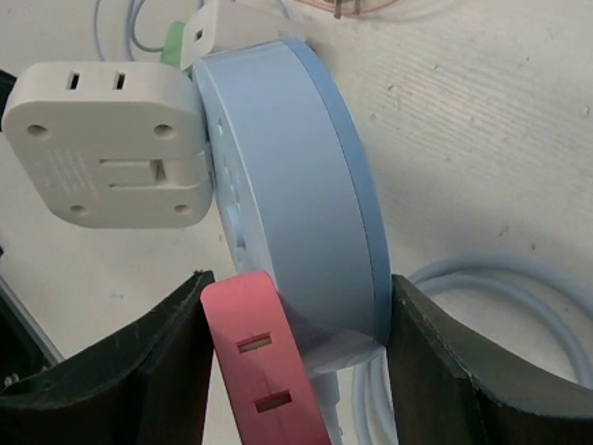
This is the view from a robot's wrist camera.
[INFO] point column 469, row 305 depth: 26.2 cm.
[INFO] point column 314, row 7 z distance from camera: 33.2 cm.
[INFO] sensor-to-point column 331, row 306 distance: 12.1 cm.
[INFO] point column 207, row 72 depth value: 13.2 cm.
